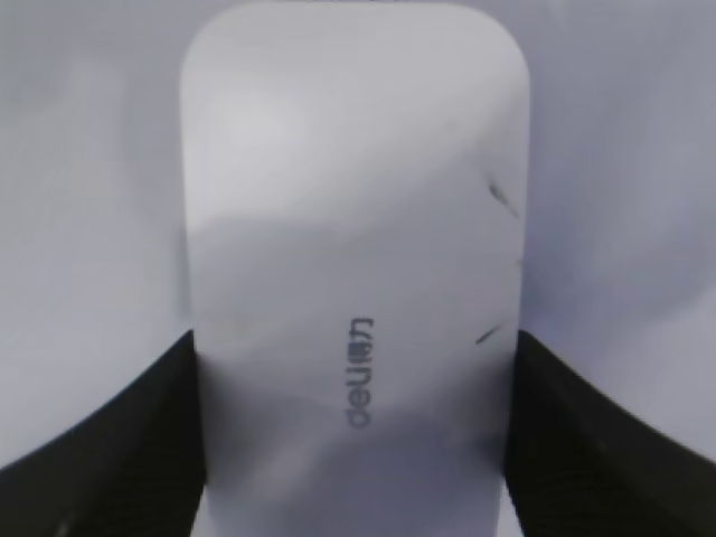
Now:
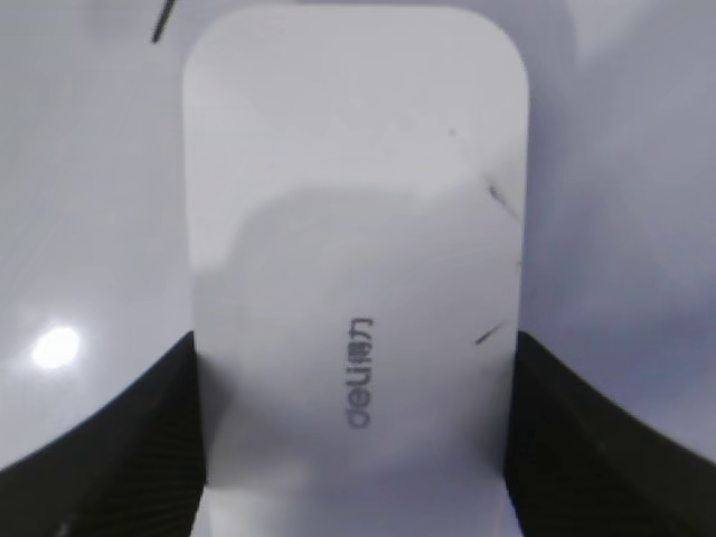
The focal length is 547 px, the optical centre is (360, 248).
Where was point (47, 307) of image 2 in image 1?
out of view
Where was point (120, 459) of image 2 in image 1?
on the gripper
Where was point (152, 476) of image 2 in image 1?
on the gripper
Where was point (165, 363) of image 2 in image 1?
on the gripper
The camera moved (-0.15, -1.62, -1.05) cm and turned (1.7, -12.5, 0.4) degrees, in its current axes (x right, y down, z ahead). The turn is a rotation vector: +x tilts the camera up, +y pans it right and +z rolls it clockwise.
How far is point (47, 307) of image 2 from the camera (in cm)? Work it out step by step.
Match in image 1: out of view, so can't triangulate
Depth ~ 14.8 cm
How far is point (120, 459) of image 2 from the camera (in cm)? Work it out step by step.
Match in image 1: it moves with the camera, so can't triangulate
Depth ~ 7.3 cm
